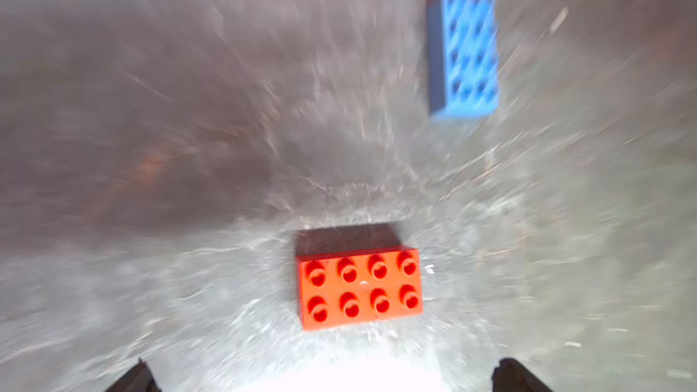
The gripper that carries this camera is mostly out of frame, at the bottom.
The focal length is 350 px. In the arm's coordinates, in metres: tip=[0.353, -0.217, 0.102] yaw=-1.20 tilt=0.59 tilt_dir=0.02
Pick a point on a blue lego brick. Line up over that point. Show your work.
Blue lego brick: at (463, 56)
Spot straight below the gripper: (286, 297)
Error right in the picture ≈ 0.096 m
Error up in the picture ≈ 0.123 m
Picture right, in the arm's axes = (cos(yaw), sin(yaw)) = (cos(-1.20), sin(-1.20)) = (0.362, -0.932)
Picture up, in the arm's axes = (-sin(yaw), cos(yaw)) = (0.932, 0.362)
Move = error right × picture right + error up × picture up = 0.096 × (0.362, -0.932) + 0.123 × (0.932, 0.362) = (0.149, -0.045) m
Target = tip + move = (0.353, -0.217) + (0.149, -0.045) = (0.502, -0.262) m
Length of the move = √(0.149² + (-0.045)²) = 0.156 m
Already lined up (within 0.02 m)? 0.156 ≥ 0.02, so no
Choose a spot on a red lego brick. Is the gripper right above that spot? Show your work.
Red lego brick: at (353, 286)
Spot straight below the gripper: (286, 297)
Error right in the picture ≈ 0.032 m
Error up in the picture ≈ 0.007 m
Picture right, in the arm's axes = (cos(yaw), sin(yaw)) = (cos(-1.20), sin(-1.20)) = (0.362, -0.932)
Picture up, in the arm's axes = (-sin(yaw), cos(yaw)) = (0.932, 0.362)
Move = error right × picture right + error up × picture up = 0.032 × (0.362, -0.932) + 0.007 × (0.932, 0.362) = (0.018, -0.027) m
Target = tip + move = (0.353, -0.217) + (0.018, -0.027) = (0.371, -0.244) m
Length of the move = √(0.018² + (-0.027)²) = 0.032 m
Lined up (within 0.02 m)? 0.032 ≥ 0.02, so no
